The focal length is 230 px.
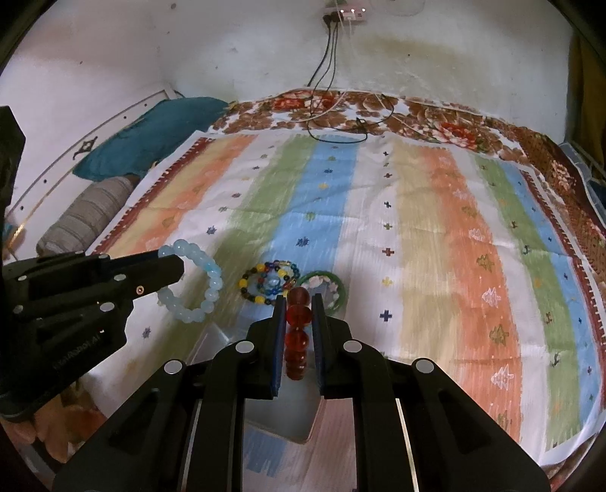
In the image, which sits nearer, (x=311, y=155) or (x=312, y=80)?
(x=311, y=155)

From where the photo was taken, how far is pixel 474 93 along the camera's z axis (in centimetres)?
60.4

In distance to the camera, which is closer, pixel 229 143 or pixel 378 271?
pixel 378 271

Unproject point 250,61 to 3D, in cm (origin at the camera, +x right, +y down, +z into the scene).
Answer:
(-23.4, -83.6, 77.9)

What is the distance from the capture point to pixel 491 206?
1.343 feet

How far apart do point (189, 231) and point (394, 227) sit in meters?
0.393

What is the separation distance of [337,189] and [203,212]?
291mm

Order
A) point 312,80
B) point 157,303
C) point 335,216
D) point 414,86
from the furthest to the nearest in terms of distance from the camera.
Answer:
point 312,80
point 414,86
point 335,216
point 157,303

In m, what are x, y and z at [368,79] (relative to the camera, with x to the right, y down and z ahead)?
(0.267, -0.685, 0.741)

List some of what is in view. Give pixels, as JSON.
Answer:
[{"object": "red bead bracelet", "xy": [297, 318]}]

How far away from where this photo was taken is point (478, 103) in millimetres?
628

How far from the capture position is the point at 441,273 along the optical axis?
1.034ft

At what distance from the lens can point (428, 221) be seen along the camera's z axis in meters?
0.389

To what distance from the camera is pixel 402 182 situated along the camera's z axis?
47.3cm

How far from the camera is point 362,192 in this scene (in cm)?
45.9

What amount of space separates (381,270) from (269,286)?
0.167 metres

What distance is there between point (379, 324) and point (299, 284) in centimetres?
12.7

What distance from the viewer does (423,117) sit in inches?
26.63
